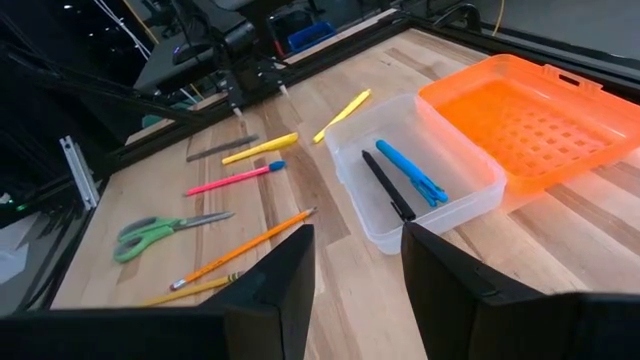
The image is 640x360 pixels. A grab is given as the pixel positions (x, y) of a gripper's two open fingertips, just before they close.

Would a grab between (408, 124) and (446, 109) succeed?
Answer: No

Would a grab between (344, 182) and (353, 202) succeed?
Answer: No

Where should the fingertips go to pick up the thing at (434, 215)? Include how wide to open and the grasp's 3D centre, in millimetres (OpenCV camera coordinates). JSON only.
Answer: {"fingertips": [[432, 158], [478, 141]], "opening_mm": 53, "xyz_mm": [145, -34, 360]}

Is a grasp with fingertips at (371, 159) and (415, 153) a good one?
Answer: Yes

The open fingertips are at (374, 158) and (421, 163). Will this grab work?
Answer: No

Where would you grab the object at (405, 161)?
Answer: [[394, 177], [420, 162]]

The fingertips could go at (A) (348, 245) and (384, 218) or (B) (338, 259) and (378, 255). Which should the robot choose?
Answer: A

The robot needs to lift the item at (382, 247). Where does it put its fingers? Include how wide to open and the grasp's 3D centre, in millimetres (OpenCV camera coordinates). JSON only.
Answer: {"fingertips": [[357, 247], [382, 229]], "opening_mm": 30, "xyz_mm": [43, 56, 313]}

